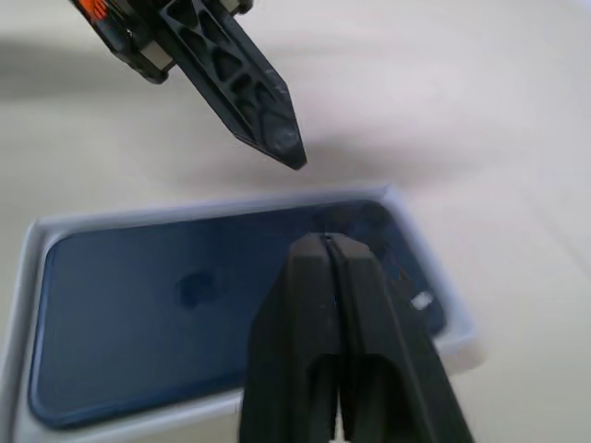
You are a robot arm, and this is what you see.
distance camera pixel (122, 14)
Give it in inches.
5.4
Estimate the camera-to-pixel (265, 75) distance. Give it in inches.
5.6
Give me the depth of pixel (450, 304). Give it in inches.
6.7
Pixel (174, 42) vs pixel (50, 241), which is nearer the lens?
pixel (174, 42)
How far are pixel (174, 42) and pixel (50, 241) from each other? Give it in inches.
4.1
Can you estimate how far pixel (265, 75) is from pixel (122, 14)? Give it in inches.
2.3
